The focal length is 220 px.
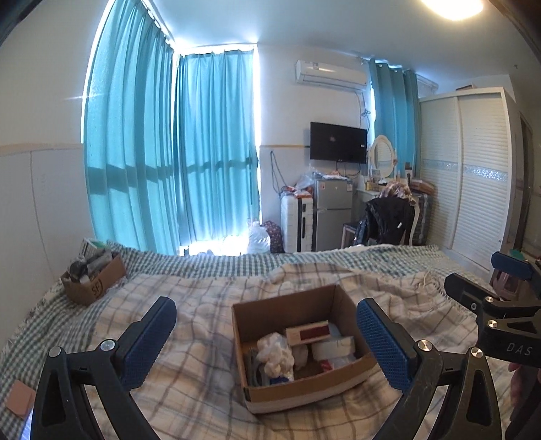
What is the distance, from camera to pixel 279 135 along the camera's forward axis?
91.32 inches

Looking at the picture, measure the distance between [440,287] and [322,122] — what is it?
229.5 centimetres

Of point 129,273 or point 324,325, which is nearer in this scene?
point 324,325

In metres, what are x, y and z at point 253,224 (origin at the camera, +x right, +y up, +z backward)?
(-0.163, -0.044, -2.152)

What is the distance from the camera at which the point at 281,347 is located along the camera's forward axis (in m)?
0.305

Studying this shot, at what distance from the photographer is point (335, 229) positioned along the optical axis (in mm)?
2220

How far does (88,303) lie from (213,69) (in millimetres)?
2639

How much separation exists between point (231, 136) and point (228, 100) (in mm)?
445

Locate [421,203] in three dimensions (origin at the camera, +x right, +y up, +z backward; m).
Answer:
(1.877, 0.245, -2.236)

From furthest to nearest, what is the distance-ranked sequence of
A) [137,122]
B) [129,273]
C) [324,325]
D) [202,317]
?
1. [137,122]
2. [129,273]
3. [202,317]
4. [324,325]

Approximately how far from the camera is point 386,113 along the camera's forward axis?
2.322 m

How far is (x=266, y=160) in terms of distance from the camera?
93.99 inches

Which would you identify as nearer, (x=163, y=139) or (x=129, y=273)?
(x=129, y=273)

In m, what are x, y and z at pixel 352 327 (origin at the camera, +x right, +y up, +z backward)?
(0.156, -0.197, -0.353)

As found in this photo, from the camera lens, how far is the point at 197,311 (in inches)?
17.47

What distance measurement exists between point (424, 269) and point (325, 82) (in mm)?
2349

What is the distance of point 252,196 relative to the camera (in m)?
2.569

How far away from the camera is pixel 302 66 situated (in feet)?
6.549

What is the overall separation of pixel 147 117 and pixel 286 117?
4.813ft

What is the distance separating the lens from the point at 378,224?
1489 mm

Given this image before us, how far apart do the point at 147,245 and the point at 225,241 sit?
112.7cm

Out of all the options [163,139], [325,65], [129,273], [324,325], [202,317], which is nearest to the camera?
[324,325]
